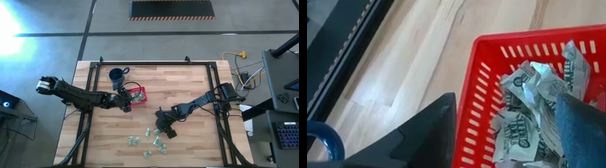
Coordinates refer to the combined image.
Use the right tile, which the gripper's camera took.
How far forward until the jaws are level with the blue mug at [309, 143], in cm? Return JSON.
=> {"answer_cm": 18.5}
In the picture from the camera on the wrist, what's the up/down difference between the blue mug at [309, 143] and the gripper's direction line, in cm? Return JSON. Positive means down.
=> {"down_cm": 16.0}
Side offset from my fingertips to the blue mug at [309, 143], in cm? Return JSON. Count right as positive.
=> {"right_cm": -22.3}
